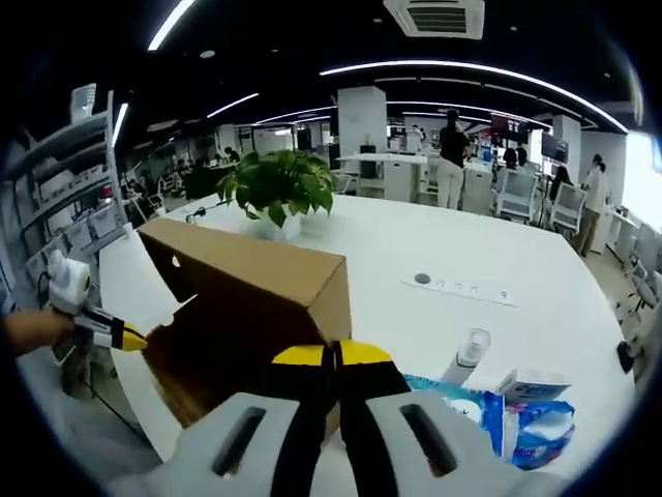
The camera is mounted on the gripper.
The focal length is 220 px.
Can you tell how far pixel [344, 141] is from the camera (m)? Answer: ~5.324 m
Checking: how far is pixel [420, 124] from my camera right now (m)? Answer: ~5.349 m
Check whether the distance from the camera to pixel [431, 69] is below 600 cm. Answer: yes
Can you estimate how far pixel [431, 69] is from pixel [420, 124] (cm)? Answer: ~227.1 cm
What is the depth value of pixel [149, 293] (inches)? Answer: ~18.1 in
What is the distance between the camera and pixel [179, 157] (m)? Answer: ~4.751 m
